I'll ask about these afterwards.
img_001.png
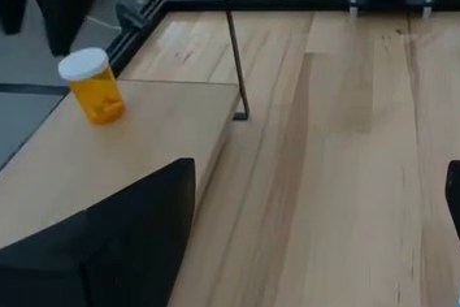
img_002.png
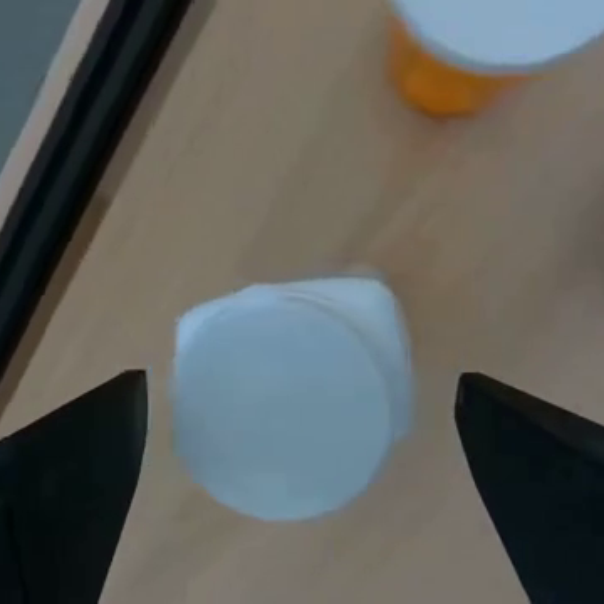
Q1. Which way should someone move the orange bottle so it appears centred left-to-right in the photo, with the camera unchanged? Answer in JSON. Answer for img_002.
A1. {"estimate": "left"}

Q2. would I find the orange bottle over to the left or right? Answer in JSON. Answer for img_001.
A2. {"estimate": "left"}

